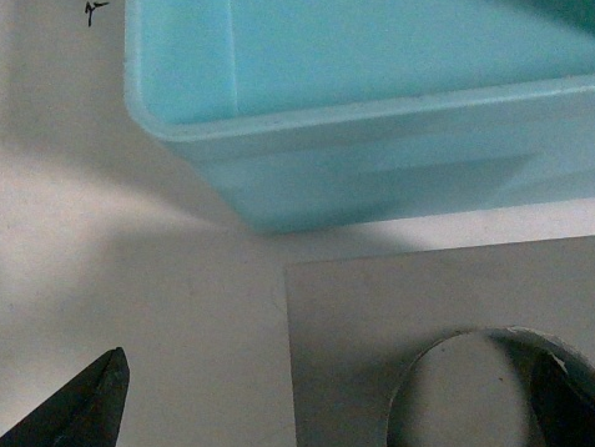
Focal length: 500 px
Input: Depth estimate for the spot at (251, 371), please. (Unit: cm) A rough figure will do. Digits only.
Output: 19
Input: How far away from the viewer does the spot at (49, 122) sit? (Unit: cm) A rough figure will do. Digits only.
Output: 23
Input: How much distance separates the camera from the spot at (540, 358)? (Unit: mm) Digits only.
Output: 100
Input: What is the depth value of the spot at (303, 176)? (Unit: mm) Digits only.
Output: 139
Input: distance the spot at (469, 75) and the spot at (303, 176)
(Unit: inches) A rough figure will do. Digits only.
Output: 5
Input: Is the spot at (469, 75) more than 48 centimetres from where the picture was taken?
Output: No.
